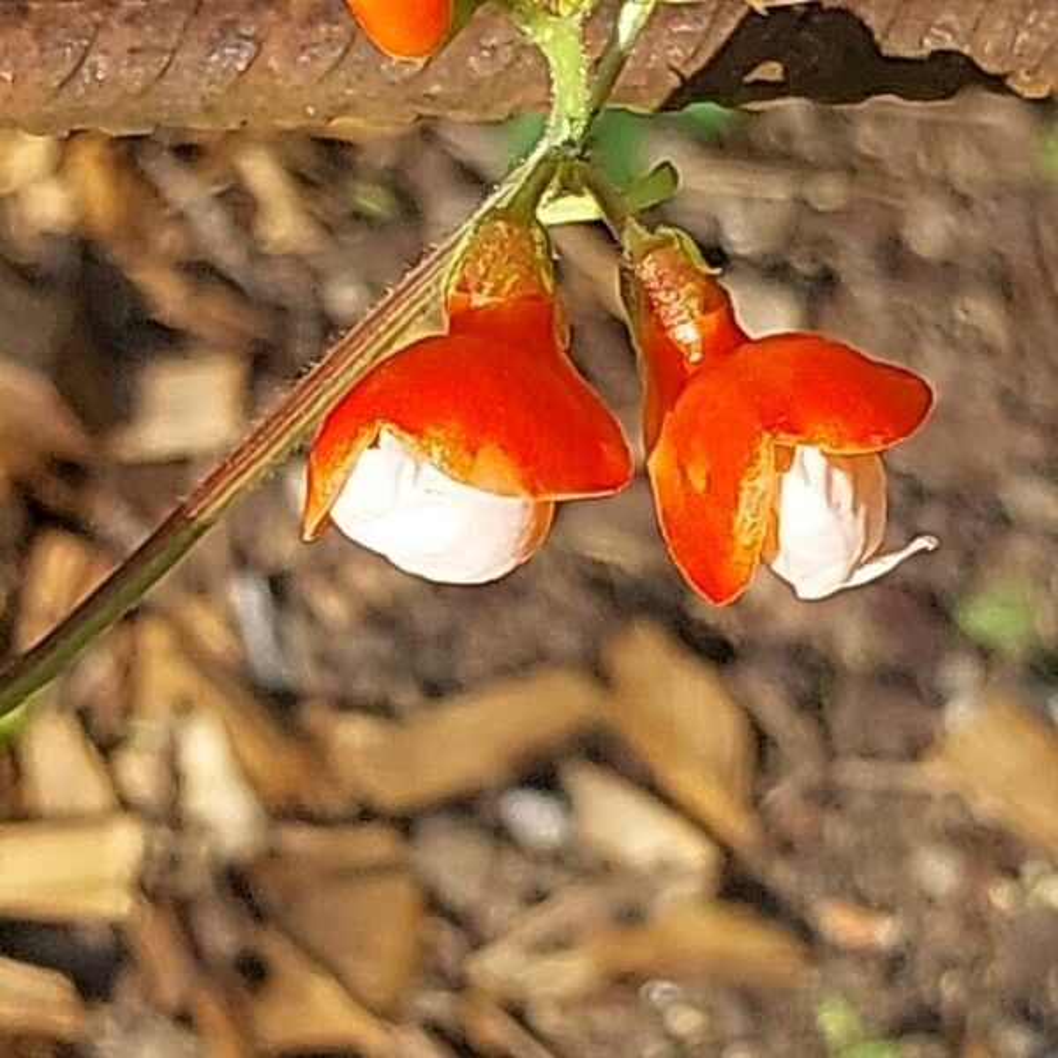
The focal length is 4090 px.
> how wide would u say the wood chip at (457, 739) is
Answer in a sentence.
The width of the wood chip at (457, 739) is 1.0cm.
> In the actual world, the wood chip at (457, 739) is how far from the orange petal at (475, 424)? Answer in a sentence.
Going straight from the wood chip at (457, 739) to the orange petal at (475, 424) covers 20.8cm.
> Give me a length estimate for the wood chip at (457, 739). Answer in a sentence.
In real life, the wood chip at (457, 739) is about 3.0cm long.
